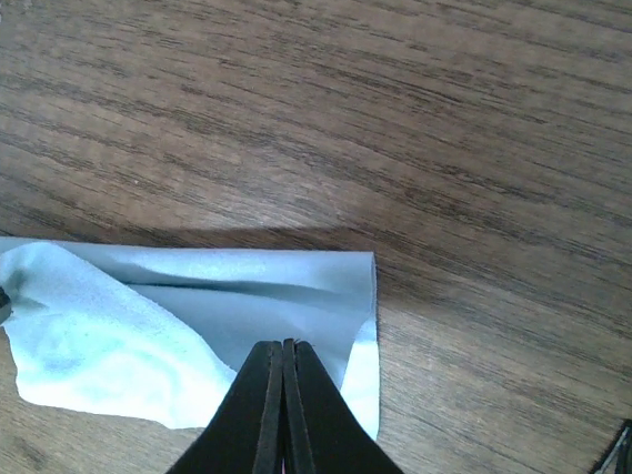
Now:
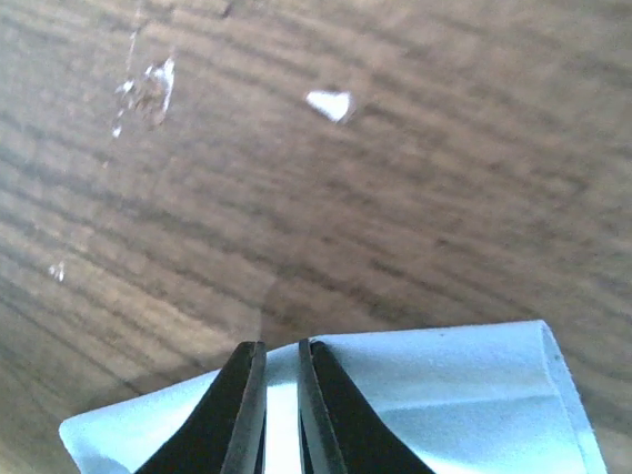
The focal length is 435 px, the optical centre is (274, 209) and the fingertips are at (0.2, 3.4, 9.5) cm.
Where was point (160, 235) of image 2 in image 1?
[37, 100]
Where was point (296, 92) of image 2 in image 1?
out of view
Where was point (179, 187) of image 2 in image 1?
[47, 57]
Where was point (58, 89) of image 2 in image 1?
out of view
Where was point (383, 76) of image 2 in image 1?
out of view
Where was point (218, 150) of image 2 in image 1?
[71, 22]
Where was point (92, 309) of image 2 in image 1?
out of view
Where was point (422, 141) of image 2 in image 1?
out of view
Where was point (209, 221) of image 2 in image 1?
[71, 80]
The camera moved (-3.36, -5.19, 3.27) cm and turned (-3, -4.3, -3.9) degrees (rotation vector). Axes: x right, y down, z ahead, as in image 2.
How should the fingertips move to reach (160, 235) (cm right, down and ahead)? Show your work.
In image 1: (37, 100)
Lens distortion: small
With the camera's turn undone = (37, 100) rotated by (3, 4.3, 3.9) degrees = (83, 65)
Shift in y = 65 - 235 = -170 px
Pixels from centre = 65 - 209 = -144 px
Depth = (focal length · move down - pixels from centre · move ahead) / shift = (435 · (-5.19) - (-144) · 3.27) / (-170) = (-2257.65 - (-470.88)) / (-170) = -1786.77 / (-170) = 10.5 cm
Right of the camera = (x - centre x) · depth / focal length = (160 - 274) · 10.5 / 435 = -2.8 cm
Down from the camera = (y - centre y) · depth / focal length = (235 - 209) · 10.5 / 435 = 0.6 cm
Offset = (right, down, depth) - fingertips = (-2.8, 0.6, 10.5) - (0.2, 3.4, 9.5) = (-3.0, -2.8, 1.0) cm
If I closed now, would that point be between the fingertips? no
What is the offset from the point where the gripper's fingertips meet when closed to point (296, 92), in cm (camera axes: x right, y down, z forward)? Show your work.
In image 1: out of view, so can't triangulate
Depth ≈ 8.4 cm
Right of the camera = (x - centre x) · depth / focal length = (296 - 274) · 8.4 / 435 = 0.4 cm
Down from the camera = (y - centre y) · depth / focal length = (92 - 209) · 8.4 / 435 = -2.3 cm
Offset = (right, down, depth) - fingertips = (0.4, -2.3, 8.4) - (0.2, 3.4, 9.5) = (0.2, -5.7, -1.1) cm
If I closed now, would that point be between the fingertips? no
